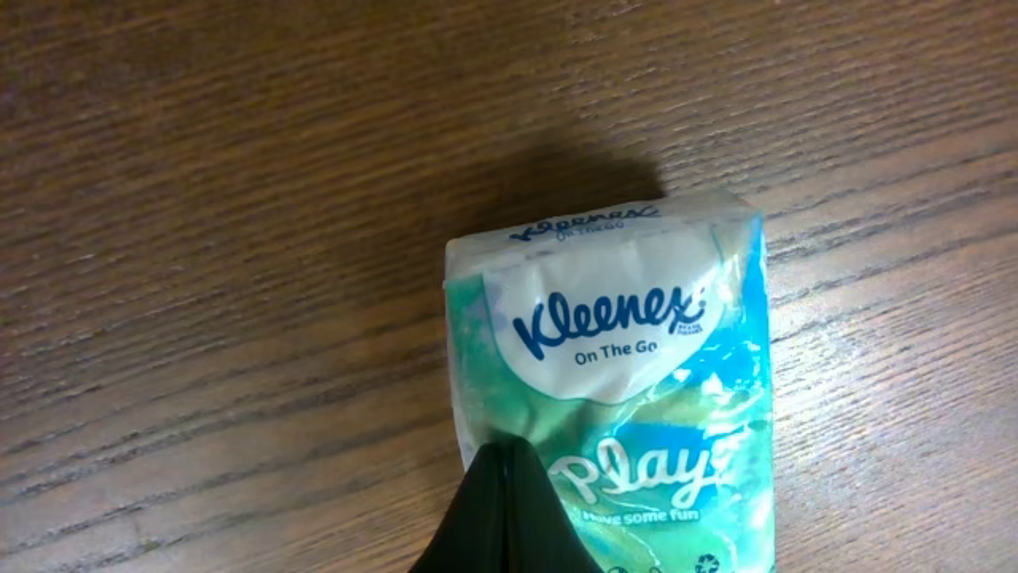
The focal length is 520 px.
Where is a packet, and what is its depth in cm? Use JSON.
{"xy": [606, 301], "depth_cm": 8.4}
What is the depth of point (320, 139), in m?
0.091
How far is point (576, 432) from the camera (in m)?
0.088
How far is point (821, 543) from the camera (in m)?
0.141
